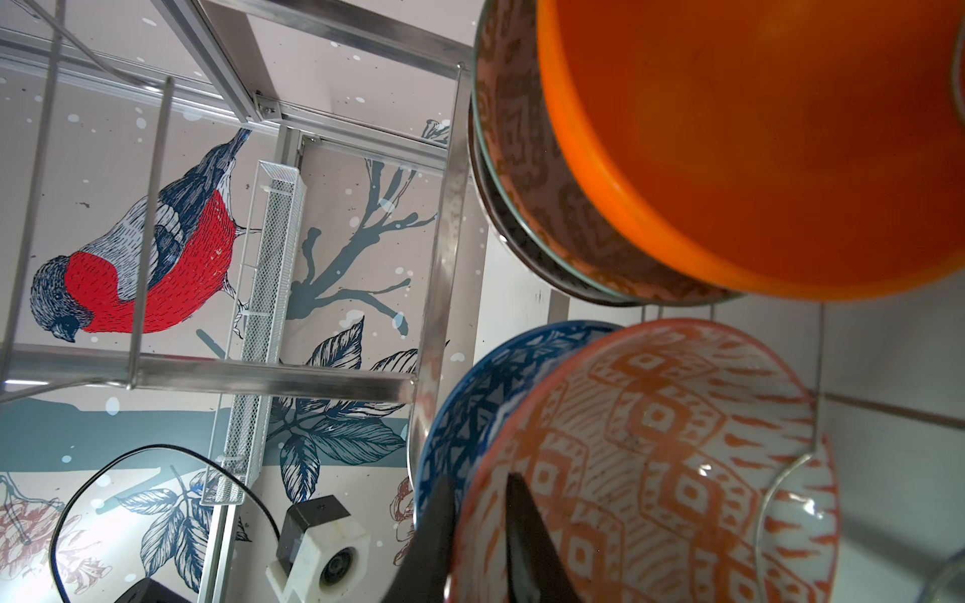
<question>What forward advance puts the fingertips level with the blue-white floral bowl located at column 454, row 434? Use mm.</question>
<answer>20</answer>
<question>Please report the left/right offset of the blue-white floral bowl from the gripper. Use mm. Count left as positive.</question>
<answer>8</answer>
